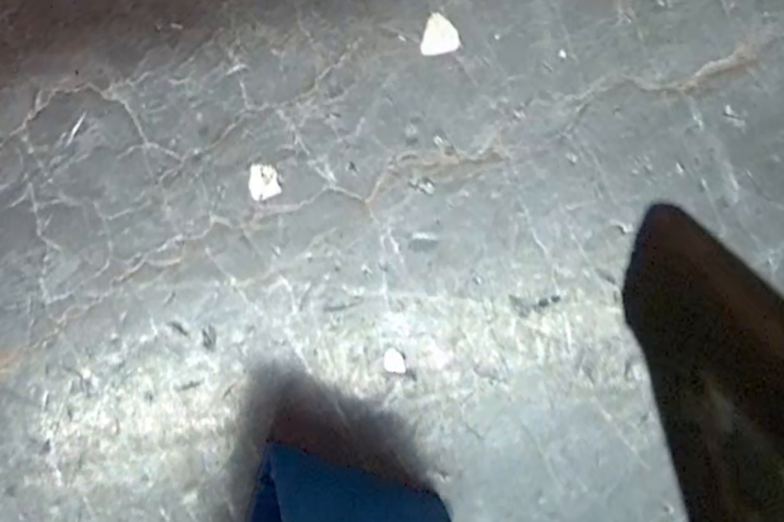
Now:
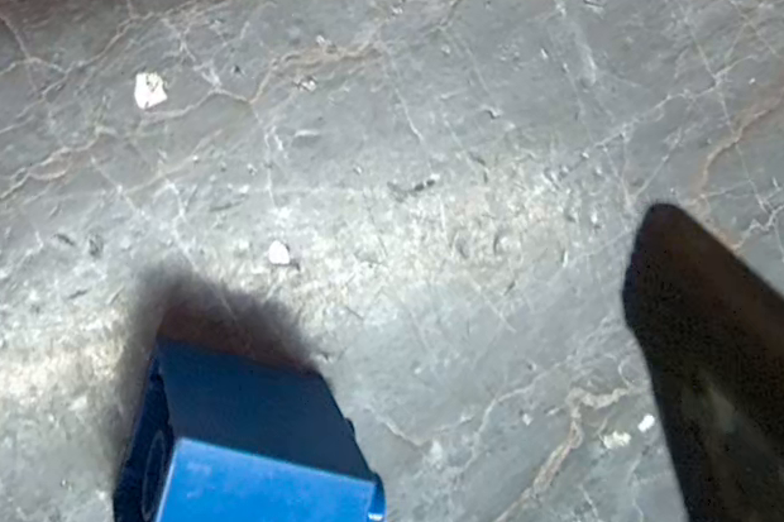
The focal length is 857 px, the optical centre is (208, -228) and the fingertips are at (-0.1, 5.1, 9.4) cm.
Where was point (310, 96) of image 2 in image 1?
[427, 199]
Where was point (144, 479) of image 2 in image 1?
out of view
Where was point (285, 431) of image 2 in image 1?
out of view
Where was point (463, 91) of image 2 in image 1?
[591, 203]
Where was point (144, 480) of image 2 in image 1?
out of view
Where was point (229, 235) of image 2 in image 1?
[343, 338]
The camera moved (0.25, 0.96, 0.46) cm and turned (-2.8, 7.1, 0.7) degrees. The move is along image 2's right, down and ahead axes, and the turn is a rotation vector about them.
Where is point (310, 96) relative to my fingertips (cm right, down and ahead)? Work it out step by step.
Same point in image 1: (427, 199)
Lens distortion: small, but non-square pixels can throw off triangulation
Depth by eye ~ 18.9 cm
Right of the camera ~ 2.2 cm
Down from the camera ~ 6.7 cm
Offset = (right, down, depth) - fingertips = (2.2, 6.7, 18.9) - (-0.1, 5.1, 9.4) = (2.3, 1.6, 9.5) cm
Between the fingers? no
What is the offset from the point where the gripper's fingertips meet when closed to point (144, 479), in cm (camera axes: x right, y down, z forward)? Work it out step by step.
Same point in image 1: out of view, so can't triangulate
Depth by eye ~ 16.5 cm
Right of the camera ~ -1.2 cm
Down from the camera ~ 12.8 cm
Offset = (right, down, depth) - fingertips = (-1.2, 12.8, 16.5) - (-0.1, 5.1, 9.4) = (-1.1, 7.7, 7.1) cm
Between the fingers? no
